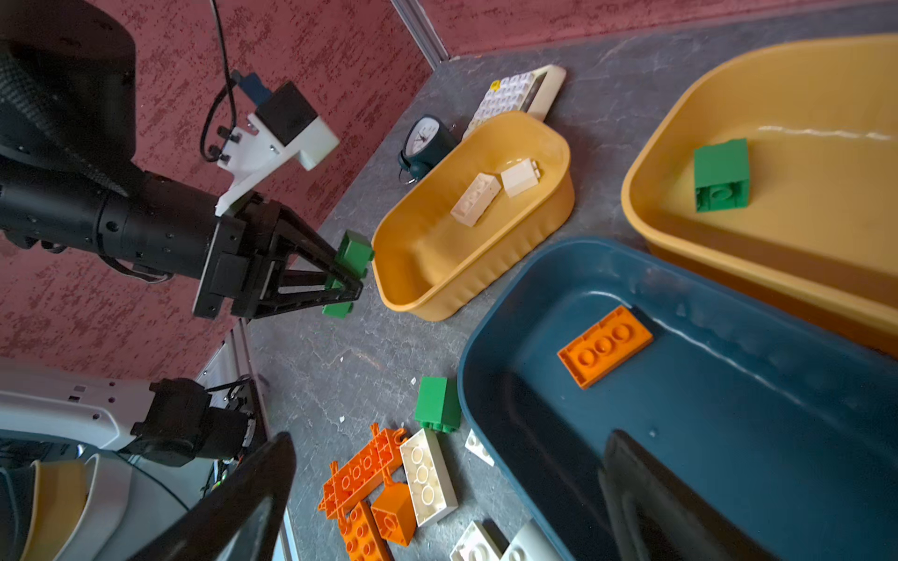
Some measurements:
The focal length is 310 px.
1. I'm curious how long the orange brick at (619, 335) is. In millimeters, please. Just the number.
64
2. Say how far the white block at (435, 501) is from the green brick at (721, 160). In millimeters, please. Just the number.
341
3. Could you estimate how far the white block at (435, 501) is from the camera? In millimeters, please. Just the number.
265
